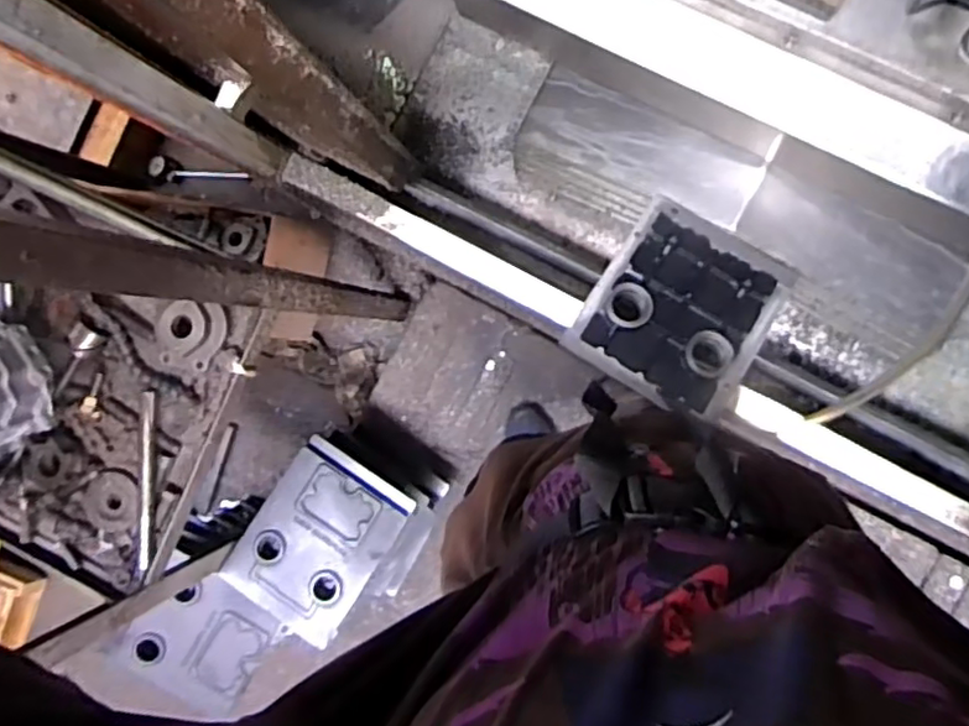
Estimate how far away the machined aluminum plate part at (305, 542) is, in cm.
124.1
